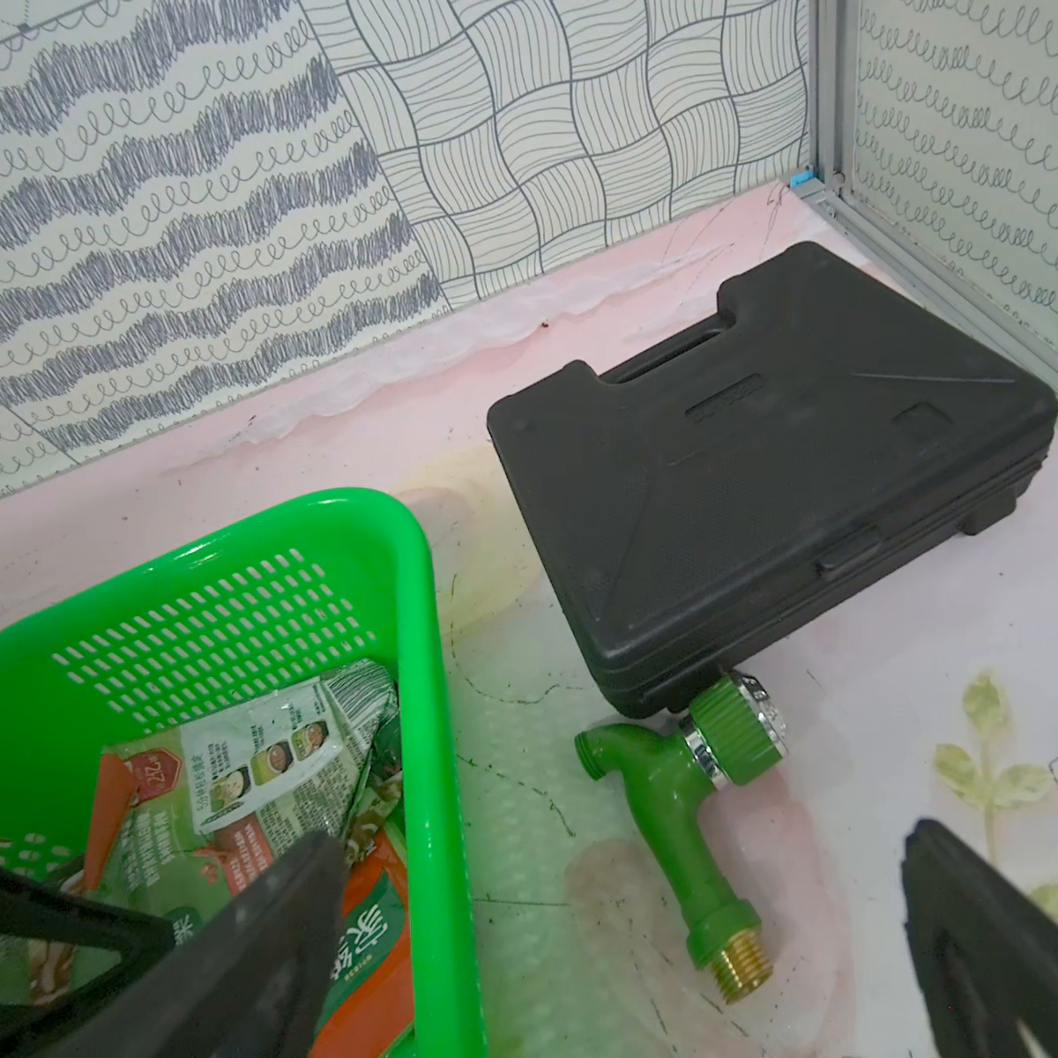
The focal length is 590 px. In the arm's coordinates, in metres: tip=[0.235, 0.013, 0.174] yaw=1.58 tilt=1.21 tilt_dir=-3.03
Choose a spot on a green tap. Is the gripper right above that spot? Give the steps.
Green tap: at (691, 825)
Spot straight below the gripper: (723, 976)
Offset right in the image ≈ -0.008 m
Offset up in the image ≈ 0.045 m
Image right, in the arm's axes = (cos(yaw), sin(yaw)) = (cos(1.58), sin(1.58)) = (-0.009, 1.000)
Image up, in the arm's axes = (-sin(yaw), cos(yaw)) = (-1.000, -0.009)
Move = offset right * image right + offset up * image up = -0.008 * (-0.009, 1.000) + 0.045 * (-1.000, -0.009) = (-0.045, -0.008) m
Target = tip + move = (0.235, 0.013) + (-0.045, -0.008) = (0.190, 0.005) m
Length of the move = sqrt((-0.045)^2 + (-0.008)^2) = 0.046 m
Lined up (within 0.02 m)? 0.046 >= 0.02, so no
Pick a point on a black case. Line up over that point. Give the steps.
Black case: at (766, 477)
Spot straight below the gripper: (723, 976)
Offset right in the image ≈ 0.043 m
Offset up in the image ≈ 0.164 m
Image right, in the arm's axes = (cos(yaw), sin(yaw)) = (cos(1.58), sin(1.58)) = (-0.009, 1.000)
Image up, in the arm's axes = (-sin(yaw), cos(yaw)) = (-1.000, -0.009)
Move = offset right * image right + offset up * image up = 0.043 * (-0.009, 1.000) + 0.164 * (-1.000, -0.009) = (-0.164, 0.042) m
Target = tip + move = (0.235, 0.013) + (-0.164, 0.042) = (0.071, 0.055) m
Length of the move = sqrt((-0.164)^2 + 0.042^2) = 0.169 m
Already lined up (within 0.02 m)? 0.169 >= 0.02, so no
